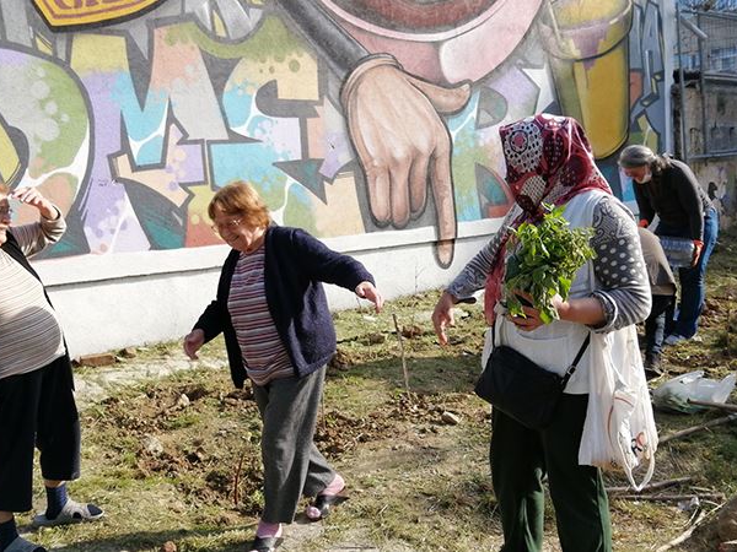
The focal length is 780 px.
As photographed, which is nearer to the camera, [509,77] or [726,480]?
[726,480]

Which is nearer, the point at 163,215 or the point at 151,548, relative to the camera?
the point at 151,548

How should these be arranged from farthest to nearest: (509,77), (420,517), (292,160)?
(509,77), (292,160), (420,517)

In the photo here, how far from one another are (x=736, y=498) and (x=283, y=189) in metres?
5.70

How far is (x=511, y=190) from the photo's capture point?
2844 millimetres

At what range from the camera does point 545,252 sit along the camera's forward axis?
8.08 feet

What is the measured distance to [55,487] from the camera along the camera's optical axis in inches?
154

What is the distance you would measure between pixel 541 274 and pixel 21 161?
18.1ft

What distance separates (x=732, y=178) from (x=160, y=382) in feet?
40.7

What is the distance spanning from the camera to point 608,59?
41.2ft

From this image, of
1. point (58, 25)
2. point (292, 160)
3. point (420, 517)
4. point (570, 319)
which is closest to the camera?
point (570, 319)

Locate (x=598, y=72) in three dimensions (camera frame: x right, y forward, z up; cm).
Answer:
(364, 1240, 321)

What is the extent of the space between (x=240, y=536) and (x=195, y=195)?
4543 millimetres

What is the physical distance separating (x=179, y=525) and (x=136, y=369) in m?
2.93

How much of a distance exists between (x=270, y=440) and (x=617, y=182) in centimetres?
1050

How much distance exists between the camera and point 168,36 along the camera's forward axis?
7.47m

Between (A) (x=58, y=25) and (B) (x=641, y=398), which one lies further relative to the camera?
(A) (x=58, y=25)

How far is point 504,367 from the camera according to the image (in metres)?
2.79

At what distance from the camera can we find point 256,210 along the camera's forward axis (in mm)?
3519

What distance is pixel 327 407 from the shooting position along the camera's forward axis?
18.9ft

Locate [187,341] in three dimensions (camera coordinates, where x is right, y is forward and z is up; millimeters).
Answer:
(-862, 3687, -312)

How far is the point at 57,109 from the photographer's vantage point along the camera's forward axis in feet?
22.2

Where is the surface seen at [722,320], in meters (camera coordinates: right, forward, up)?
(3.81, 8.46, -0.48)
